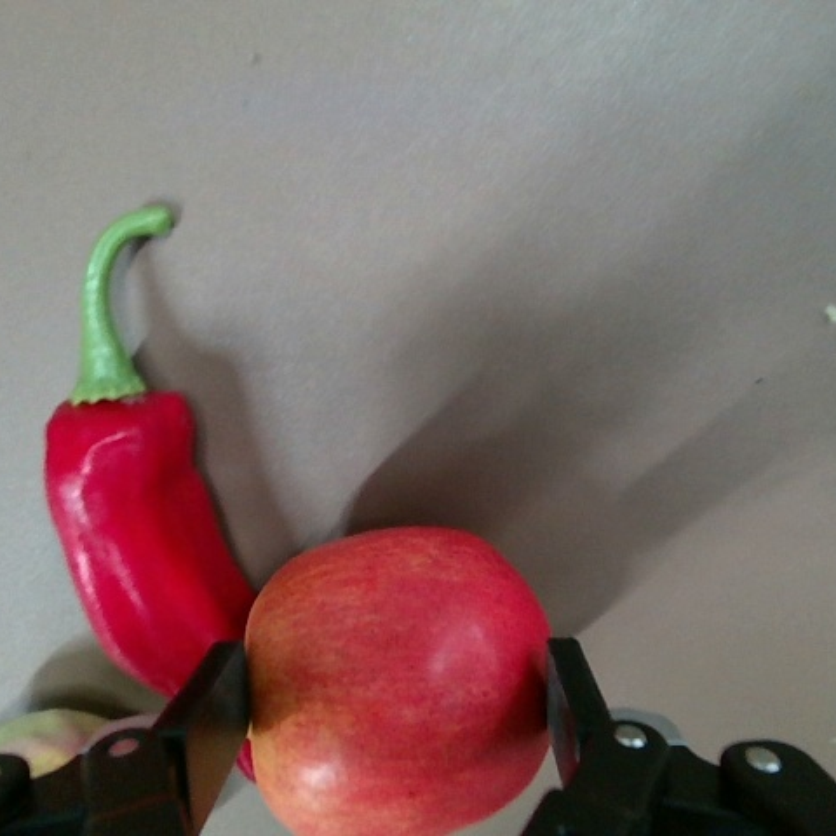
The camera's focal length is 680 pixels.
If the goal is to get the chili pepper near x=133, y=523 farther from the photo's vertical midline, should I tap its right or left side?
Options: right | left
Answer: right
If you spun the picture half a turn, which of the chili pepper near x=133, y=523 or the red apple near x=397, y=674 would sit lower in the frame?
Options: the chili pepper | the red apple
Answer: the chili pepper
To widen the gap between the chili pepper near x=133, y=523 and the red apple near x=397, y=674 by nudging only the red apple near x=397, y=674, which side of the red apple near x=397, y=674 do you touch, right or left, in the camera's view?
Options: left | right
Answer: left
